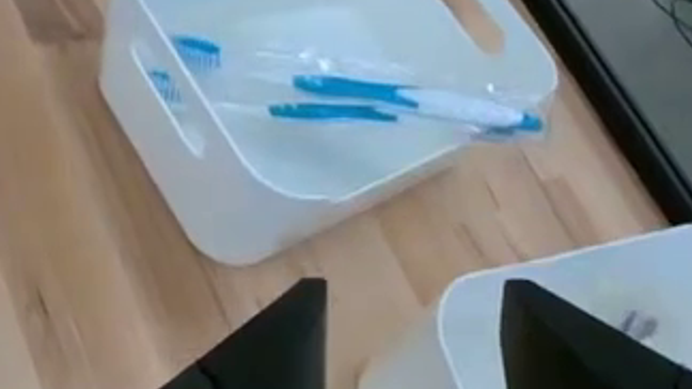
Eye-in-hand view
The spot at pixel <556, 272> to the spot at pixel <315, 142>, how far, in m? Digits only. 0.130
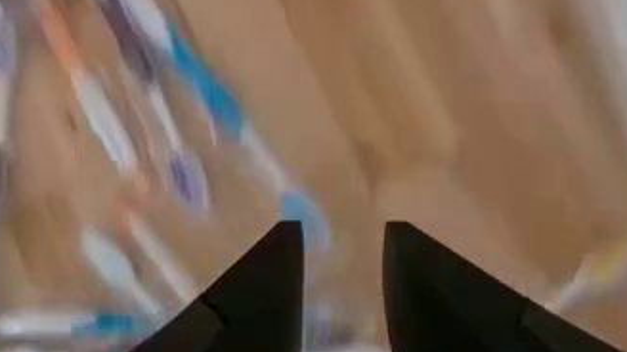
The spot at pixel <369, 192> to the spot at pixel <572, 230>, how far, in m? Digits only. 0.086
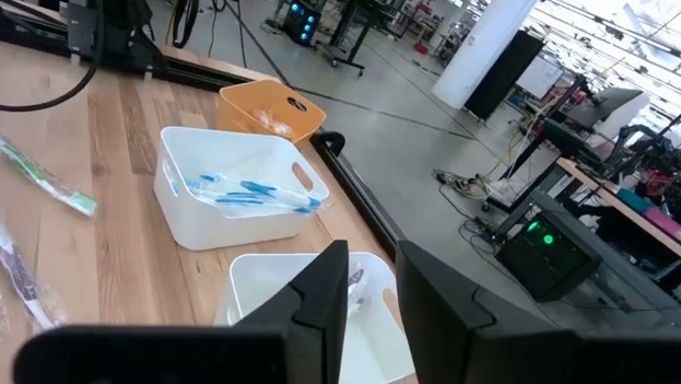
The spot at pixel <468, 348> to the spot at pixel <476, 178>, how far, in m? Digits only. 4.004
